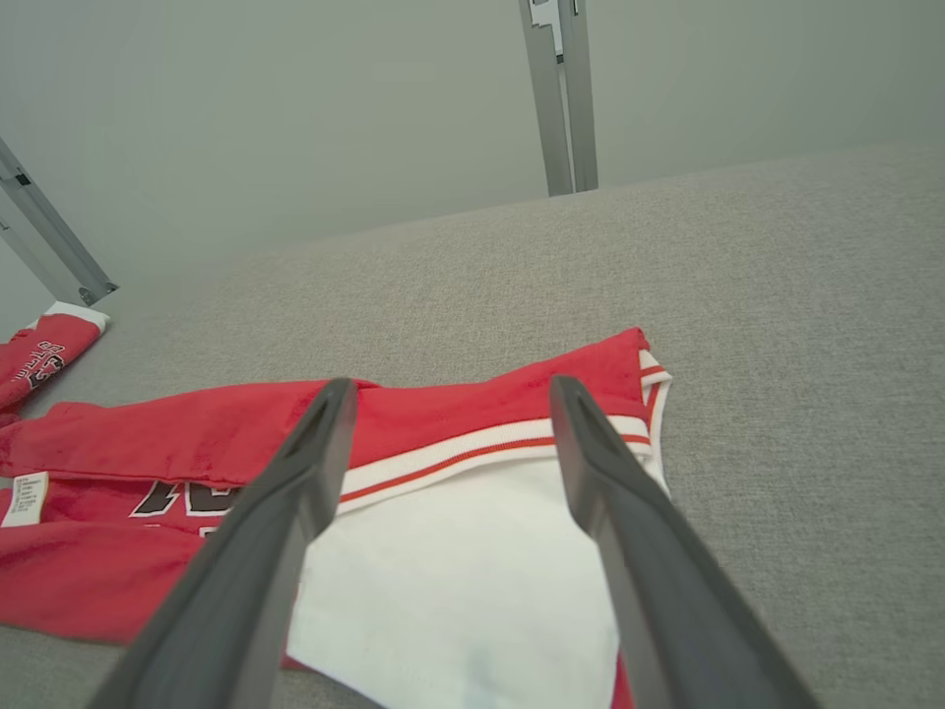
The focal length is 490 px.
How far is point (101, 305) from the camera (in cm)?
57.3
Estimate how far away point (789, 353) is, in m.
0.232
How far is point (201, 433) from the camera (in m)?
0.267
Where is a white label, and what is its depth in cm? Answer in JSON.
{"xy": [30, 483], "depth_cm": 28.6}
